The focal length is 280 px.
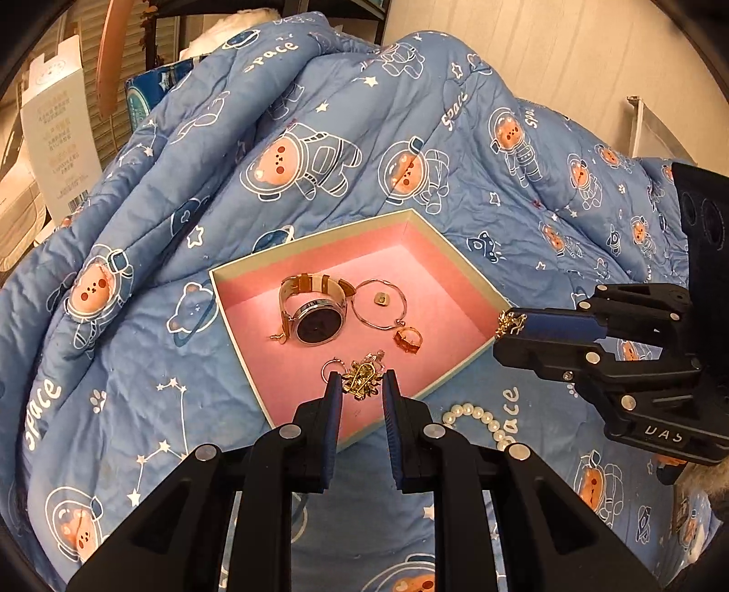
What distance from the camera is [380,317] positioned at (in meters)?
0.239

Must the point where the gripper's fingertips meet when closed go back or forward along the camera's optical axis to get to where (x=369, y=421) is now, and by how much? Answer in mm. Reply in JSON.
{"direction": "forward", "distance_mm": 55}

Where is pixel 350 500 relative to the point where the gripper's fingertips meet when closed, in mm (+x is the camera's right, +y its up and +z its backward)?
(-8, -89, -17)

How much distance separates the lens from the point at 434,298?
0.263m

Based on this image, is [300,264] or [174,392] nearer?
[174,392]

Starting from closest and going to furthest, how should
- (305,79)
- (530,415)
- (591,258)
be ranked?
(530,415)
(305,79)
(591,258)

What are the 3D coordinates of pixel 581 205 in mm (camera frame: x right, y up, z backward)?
(392, 184, -366)

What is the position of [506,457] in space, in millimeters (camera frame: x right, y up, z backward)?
(40, -43, -63)

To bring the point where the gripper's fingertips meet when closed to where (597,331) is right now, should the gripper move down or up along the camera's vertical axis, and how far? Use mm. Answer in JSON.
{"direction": "up", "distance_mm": 22}

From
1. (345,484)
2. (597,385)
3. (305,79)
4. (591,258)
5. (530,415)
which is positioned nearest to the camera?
(597,385)

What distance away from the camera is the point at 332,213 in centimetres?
27.6

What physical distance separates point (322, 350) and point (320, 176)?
0.158 m

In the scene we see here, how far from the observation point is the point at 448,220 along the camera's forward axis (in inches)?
12.96

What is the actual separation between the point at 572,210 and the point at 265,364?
0.530m

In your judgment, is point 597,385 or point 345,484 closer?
point 597,385

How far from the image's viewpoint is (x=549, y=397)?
0.212 m

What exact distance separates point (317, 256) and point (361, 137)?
0.413 feet

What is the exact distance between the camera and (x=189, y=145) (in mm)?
175

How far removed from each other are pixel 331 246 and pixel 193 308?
0.133m

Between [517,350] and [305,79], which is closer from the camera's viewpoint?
[517,350]

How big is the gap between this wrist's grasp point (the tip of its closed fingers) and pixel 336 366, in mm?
79

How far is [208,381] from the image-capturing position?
0.174m

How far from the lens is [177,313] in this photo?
0.653 ft

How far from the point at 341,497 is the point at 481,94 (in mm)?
462

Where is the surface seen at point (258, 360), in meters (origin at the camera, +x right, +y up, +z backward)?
(-0.080, -0.041, -0.197)

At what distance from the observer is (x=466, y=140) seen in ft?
1.000

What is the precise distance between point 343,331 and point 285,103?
0.887ft
